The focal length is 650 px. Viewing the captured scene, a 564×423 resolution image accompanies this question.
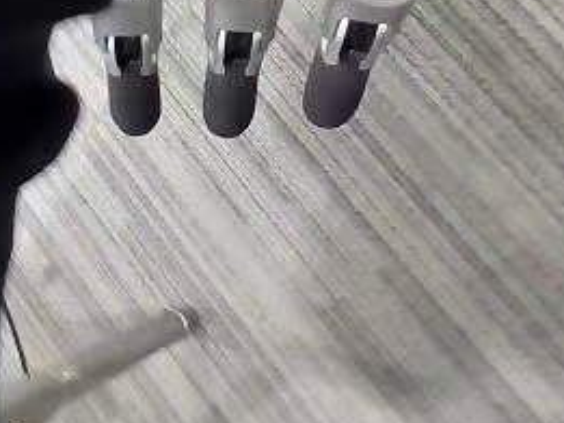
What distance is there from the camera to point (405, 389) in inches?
25.01

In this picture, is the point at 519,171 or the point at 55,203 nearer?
the point at 519,171

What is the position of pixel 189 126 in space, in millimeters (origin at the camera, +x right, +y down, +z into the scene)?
(-97, -89, 684)

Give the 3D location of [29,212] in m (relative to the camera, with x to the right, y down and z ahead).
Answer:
(-0.307, 0.000, 0.764)

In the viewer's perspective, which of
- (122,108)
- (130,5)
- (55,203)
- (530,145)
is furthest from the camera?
(55,203)

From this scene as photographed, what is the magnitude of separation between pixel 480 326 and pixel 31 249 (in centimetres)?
50.0

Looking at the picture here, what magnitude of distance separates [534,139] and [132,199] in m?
0.38

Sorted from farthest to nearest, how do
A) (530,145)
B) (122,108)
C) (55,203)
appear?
(55,203)
(530,145)
(122,108)

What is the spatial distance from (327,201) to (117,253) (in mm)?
245

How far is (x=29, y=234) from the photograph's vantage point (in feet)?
2.52

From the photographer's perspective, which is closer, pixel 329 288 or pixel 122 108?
pixel 122 108

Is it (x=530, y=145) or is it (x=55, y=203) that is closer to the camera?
(x=530, y=145)

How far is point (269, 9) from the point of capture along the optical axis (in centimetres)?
14.6

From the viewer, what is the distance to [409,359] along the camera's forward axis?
633 mm

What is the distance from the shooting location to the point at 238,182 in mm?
671

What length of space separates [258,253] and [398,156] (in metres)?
0.16

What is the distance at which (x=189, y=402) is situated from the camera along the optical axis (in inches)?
27.92

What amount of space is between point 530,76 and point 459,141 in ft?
0.23

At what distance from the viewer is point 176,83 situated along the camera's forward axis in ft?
2.25

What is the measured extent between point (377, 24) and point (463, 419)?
0.54 m

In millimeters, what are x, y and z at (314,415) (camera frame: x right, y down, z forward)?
(31, 203, 665)

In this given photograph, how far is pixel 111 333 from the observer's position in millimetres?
736

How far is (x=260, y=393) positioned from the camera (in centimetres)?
68.1
